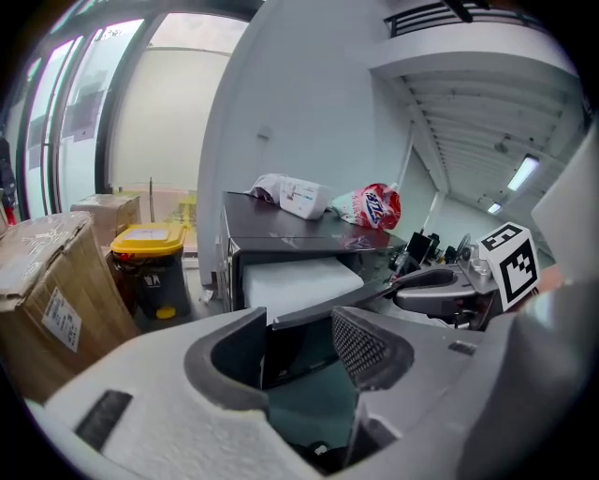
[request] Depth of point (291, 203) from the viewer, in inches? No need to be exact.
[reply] 15
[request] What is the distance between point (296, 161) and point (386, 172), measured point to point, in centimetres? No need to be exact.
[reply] 132
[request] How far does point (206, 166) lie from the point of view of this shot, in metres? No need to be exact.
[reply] 0.72
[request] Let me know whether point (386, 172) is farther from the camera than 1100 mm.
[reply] yep
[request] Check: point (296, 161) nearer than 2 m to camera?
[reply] yep
